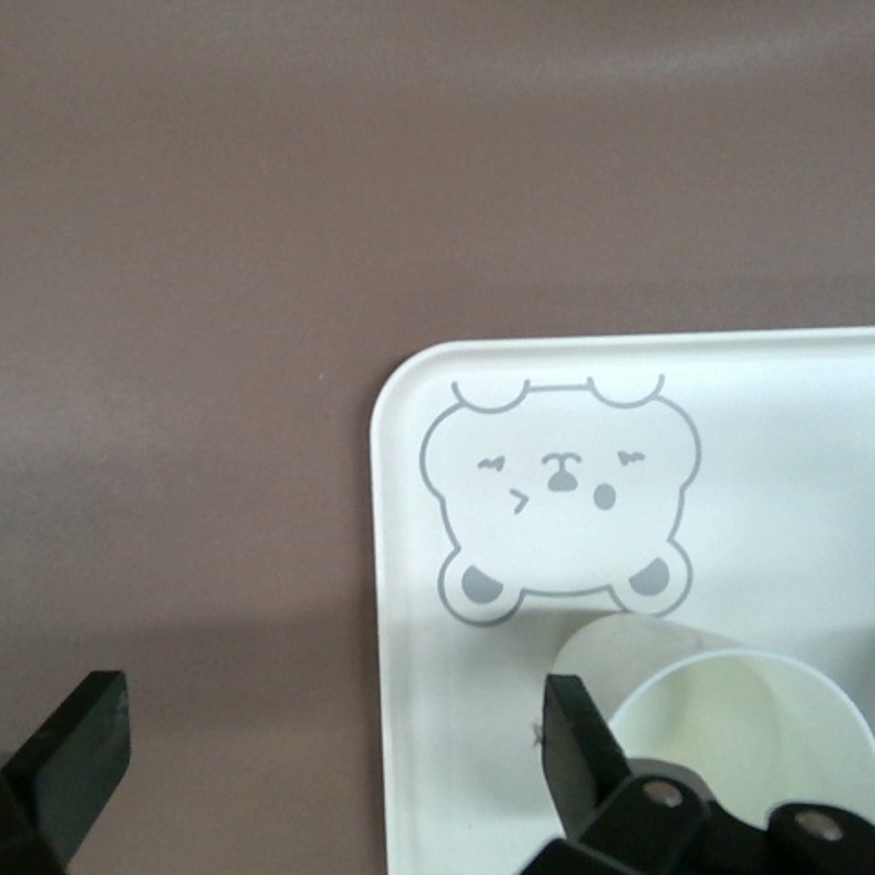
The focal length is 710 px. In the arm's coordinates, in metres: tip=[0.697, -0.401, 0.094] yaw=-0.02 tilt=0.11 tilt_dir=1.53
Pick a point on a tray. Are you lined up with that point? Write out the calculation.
Tray: at (761, 478)
Going straight down, the gripper lands at: (351, 620)
Error right in the image ≈ 0.152 m
Error up in the image ≈ 0.051 m
Image right, in the arm's axes = (cos(yaw), sin(yaw)) = (cos(-0.02), sin(-0.02)) = (1.000, -0.020)
Image up, in the arm's axes = (-sin(yaw), cos(yaw)) = (0.020, 1.000)
Move = error right * image right + error up * image up = 0.152 * (1.000, -0.020) + 0.051 * (0.020, 1.000) = (0.153, 0.048) m
Goal = tip + move = (0.697, -0.401) + (0.153, 0.048) = (0.850, -0.353) m
Length of the move = sqrt(0.153^2 + 0.048^2) = 0.160 m
Lined up (within 0.02 m)? 0.160 >= 0.02, so no
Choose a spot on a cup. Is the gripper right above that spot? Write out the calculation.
Cup: at (757, 720)
Going straight down, the gripper lands at: (351, 620)
Error right in the image ≈ 0.132 m
Error up in the image ≈ -0.026 m
Image right, in the arm's axes = (cos(yaw), sin(yaw)) = (cos(-0.02), sin(-0.02)) = (1.000, -0.020)
Image up, in the arm's axes = (-sin(yaw), cos(yaw)) = (0.020, 1.000)
Move = error right * image right + error up * image up = 0.132 * (1.000, -0.020) + (-0.026) * (0.020, 1.000) = (0.131, -0.029) m
Goal = tip + move = (0.697, -0.401) + (0.131, -0.029) = (0.828, -0.430) m
Length of the move = sqrt(0.131^2 + (-0.029)^2) = 0.134 m
Lined up (within 0.02 m)? 0.134 >= 0.02, so no
